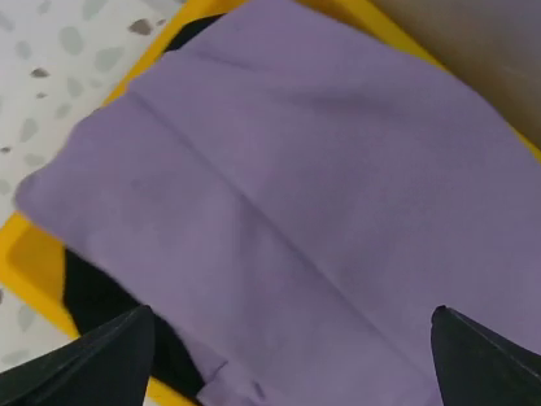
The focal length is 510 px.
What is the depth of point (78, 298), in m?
0.270
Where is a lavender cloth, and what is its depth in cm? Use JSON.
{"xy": [304, 187], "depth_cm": 20.9}
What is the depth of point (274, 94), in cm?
20.0
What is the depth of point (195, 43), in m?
0.203
